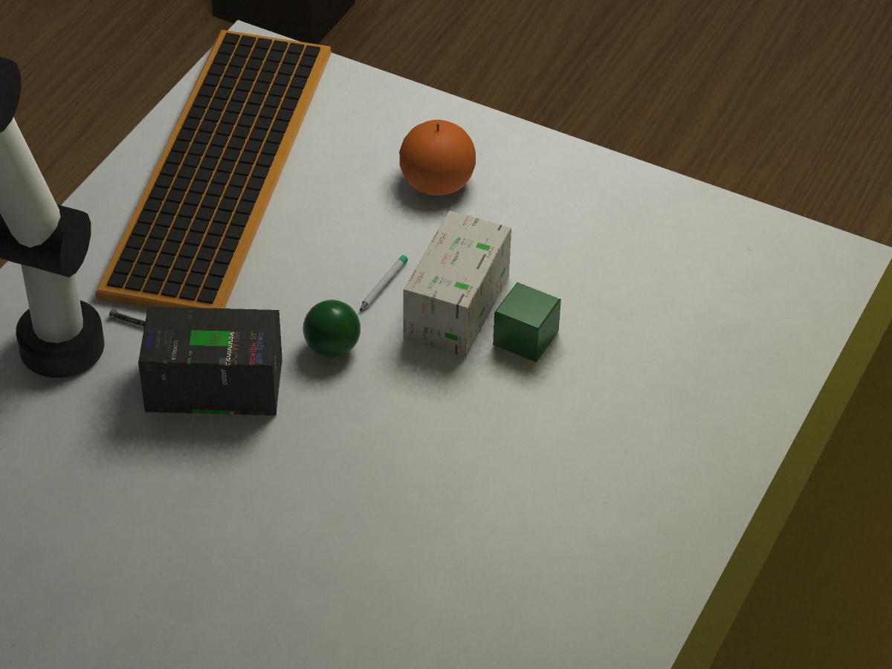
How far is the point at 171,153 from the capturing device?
225.8cm

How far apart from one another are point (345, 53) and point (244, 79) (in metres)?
1.45

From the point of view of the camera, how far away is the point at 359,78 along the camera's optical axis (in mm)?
2374

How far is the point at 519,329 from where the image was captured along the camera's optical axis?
2056 mm

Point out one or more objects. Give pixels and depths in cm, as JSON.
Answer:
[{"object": "box", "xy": [456, 283], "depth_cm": 205.3}, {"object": "keyboard", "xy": [215, 175], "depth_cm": 223.5}]

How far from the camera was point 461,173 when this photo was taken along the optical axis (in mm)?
2201

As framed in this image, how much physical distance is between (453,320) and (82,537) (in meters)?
0.41

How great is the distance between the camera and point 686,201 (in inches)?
88.25

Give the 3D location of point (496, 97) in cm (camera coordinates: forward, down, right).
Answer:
(370.3, -41.7, 8.8)

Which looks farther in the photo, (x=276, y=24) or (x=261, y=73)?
(x=276, y=24)

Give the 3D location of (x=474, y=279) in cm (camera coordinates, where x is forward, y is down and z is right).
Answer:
(205.6, -5.3, 2.8)

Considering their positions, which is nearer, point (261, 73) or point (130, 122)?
point (261, 73)

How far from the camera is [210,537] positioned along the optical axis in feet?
6.31

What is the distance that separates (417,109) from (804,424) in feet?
3.41

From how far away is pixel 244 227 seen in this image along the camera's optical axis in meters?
2.18

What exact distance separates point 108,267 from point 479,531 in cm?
49.5

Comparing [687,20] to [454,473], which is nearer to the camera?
[454,473]

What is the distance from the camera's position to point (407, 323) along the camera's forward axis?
2078mm
